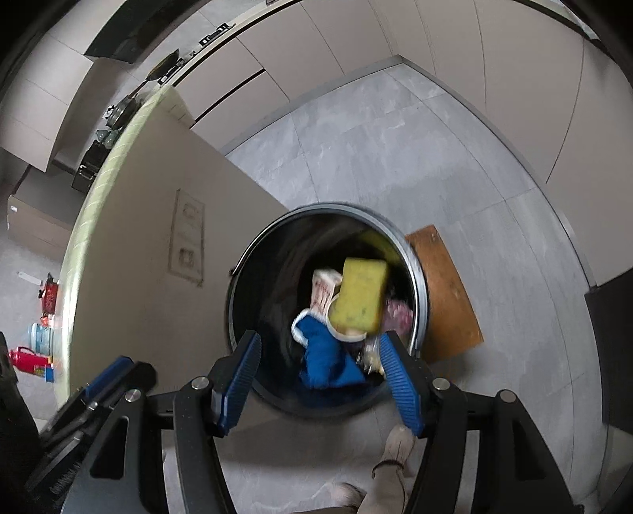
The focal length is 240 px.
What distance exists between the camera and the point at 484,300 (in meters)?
0.709

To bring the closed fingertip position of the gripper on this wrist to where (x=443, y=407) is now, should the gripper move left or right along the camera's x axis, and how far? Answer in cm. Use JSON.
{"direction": "right", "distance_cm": 4.0}

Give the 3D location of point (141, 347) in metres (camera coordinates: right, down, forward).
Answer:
(-0.220, 0.093, 0.232)

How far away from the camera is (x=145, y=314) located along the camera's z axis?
258 millimetres

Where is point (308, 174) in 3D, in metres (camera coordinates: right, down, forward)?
(-0.054, -0.539, 1.255)

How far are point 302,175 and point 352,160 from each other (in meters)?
0.297

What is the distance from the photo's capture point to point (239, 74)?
1.107 m

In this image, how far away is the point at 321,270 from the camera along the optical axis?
1.240 feet

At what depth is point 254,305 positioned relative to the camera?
12.79 inches

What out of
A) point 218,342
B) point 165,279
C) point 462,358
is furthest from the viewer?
point 462,358

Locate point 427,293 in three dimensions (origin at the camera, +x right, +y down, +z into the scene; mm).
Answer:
(96, 18, 199)

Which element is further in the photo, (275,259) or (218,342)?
(218,342)

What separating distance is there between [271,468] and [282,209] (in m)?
1.146

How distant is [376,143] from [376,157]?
102 mm

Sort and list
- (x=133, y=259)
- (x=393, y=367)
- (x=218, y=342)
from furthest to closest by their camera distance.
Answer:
(x=218, y=342), (x=133, y=259), (x=393, y=367)

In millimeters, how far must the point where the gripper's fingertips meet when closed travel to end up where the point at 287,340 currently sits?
243

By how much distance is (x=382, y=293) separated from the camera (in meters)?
0.319

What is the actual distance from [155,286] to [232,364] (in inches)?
11.34

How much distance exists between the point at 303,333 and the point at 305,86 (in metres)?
1.717

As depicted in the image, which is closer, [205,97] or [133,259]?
[133,259]

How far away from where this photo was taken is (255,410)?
38.4 cm

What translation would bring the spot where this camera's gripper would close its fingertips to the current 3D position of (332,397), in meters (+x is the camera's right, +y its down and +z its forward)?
(0.015, 0.110, 0.128)

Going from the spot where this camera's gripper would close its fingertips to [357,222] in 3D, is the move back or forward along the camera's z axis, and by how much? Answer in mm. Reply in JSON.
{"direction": "forward", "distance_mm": 135}

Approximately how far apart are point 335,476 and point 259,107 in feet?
7.216

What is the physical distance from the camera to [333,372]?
318 mm

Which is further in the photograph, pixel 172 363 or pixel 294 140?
pixel 294 140

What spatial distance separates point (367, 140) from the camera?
1136 mm
